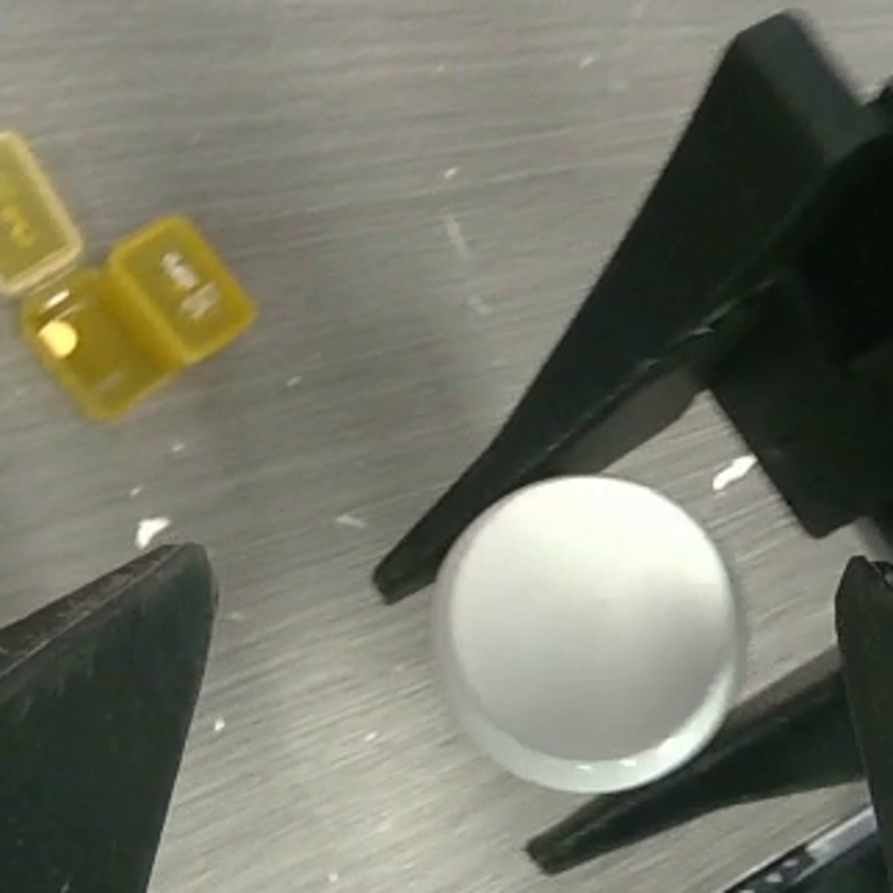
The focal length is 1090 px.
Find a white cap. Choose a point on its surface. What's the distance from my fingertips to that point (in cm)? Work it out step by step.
Where the fingertips would meet: pixel (520, 578), depth: about 14.9 cm
White cap: pixel (587, 623), depth: about 14.6 cm
Ahead = object depth - fingertip depth = 14.6 - 14.9 = -0.3 cm
Right of the fingertips: about 0.9 cm
Down from the fingertips: about 0.6 cm
Total distance = sqrt(ahead^2 + right^2 + down^2) = sqrt((-0.3)^2 + 0.9^2 + 0.6^2) = 1.1 cm
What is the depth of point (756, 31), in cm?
13.3
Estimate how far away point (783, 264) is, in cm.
17.1
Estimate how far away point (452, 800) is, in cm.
36.3
